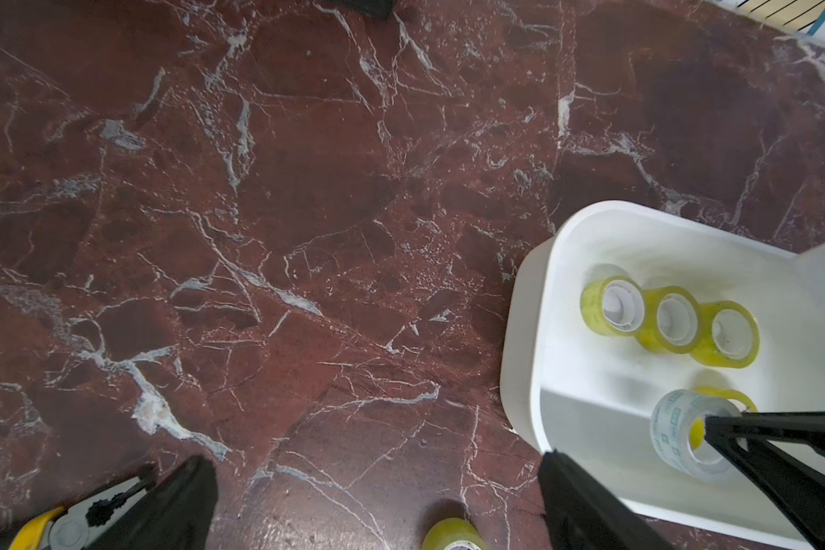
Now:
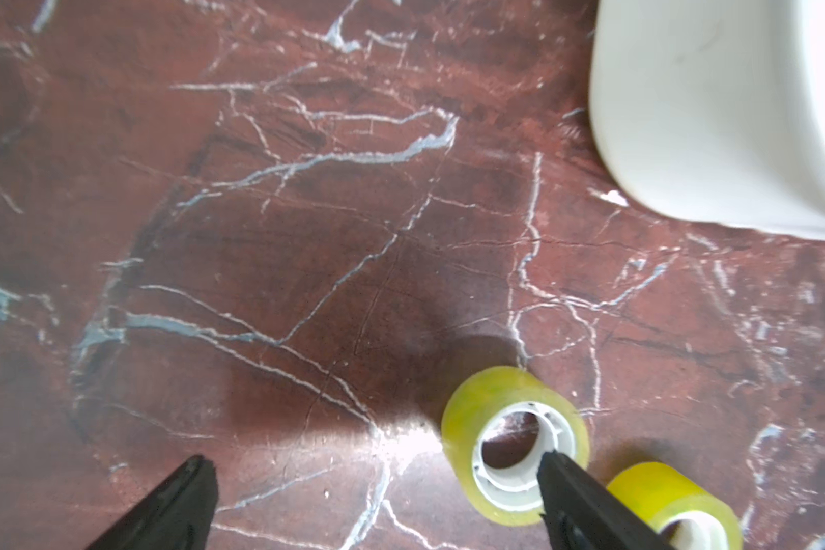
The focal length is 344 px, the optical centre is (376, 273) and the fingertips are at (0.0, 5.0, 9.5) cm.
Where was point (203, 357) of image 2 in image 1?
[306, 492]
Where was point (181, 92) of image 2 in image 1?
[321, 365]
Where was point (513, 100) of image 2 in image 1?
[466, 380]
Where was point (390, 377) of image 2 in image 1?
[397, 517]
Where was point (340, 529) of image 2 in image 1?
out of view
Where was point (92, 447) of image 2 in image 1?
[243, 535]
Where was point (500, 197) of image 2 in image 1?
[458, 425]
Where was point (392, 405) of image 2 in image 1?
[396, 533]
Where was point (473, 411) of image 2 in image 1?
[437, 542]
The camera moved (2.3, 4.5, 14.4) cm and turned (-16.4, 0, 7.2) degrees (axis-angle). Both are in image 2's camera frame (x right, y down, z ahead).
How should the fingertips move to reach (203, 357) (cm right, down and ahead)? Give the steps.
Same point in image 1: (306, 492)
Lens distortion: small
Corrected for the turn = (306, 492) rotated by (16.4, 0, -7.2) degrees = (334, 378)
Disparity in x = 334 − 203 = 131 px
Pixels from centre = 334 − 376 = -42 px
Depth = (focal length × move right − pixels from centre × move ahead) / disparity = (344 × 2.3 − (-42) × 14.4) / 131 = (791.2 − (-604.8)) / 131 = 1396 / 131 = 10.7 cm
Right of the camera ≈ -5.4 cm
Down from the camera ≈ 2.4 cm
From the fingertips = (right, down, depth) − fingertips = (-5.4, 2.4, 10.7) − (0.0, 5.0, 9.5) = (-5.4, -2.6, 1.2) cm
Would the fingertips close on that exact spot? no
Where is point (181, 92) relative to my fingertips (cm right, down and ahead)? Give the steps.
Same point in image 1: (321, 365)
Lens distortion: small, but non-square pixels can throw off triangulation
Depth by eye ≈ 10.3 cm
Right of the camera ≈ -5.9 cm
Down from the camera ≈ -5.1 cm
From the fingertips = (right, down, depth) − fingertips = (-5.9, -5.1, 10.3) − (0.0, 5.0, 9.5) = (-5.9, -10.1, 0.8) cm
Would the fingertips close on that exact spot? no
